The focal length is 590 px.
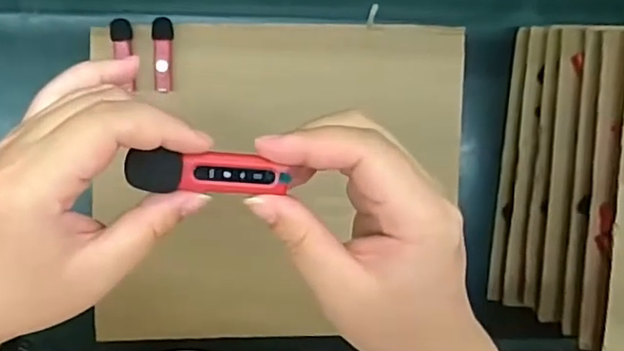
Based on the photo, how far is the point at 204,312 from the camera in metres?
0.585

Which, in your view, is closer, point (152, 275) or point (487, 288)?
point (152, 275)

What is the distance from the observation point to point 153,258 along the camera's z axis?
0.575 metres

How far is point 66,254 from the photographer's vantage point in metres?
0.209

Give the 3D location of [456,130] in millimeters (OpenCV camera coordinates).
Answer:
(130, -41, 588)

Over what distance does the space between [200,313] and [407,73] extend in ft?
1.004

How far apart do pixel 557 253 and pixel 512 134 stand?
5.29 inches

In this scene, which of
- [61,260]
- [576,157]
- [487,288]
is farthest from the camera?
[487,288]

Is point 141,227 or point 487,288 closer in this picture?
point 141,227

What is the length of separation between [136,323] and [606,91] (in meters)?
0.488

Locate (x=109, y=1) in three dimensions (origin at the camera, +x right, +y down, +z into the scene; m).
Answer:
(-0.202, -0.174, 0.571)

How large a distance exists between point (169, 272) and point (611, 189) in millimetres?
416

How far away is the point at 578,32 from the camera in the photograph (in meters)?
0.619

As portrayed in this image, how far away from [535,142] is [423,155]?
144mm

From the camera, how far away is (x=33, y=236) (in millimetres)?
197

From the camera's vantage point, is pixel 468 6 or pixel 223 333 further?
pixel 468 6

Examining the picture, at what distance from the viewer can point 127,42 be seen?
520 mm

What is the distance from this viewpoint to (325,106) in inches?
23.48

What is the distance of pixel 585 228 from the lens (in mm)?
609

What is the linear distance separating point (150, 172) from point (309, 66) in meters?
0.387

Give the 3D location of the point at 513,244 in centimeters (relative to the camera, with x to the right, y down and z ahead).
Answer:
(20.9, 7.5, 67.4)

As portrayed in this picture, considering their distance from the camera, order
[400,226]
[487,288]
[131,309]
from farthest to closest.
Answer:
[487,288] > [131,309] > [400,226]

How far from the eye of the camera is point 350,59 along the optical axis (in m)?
0.585
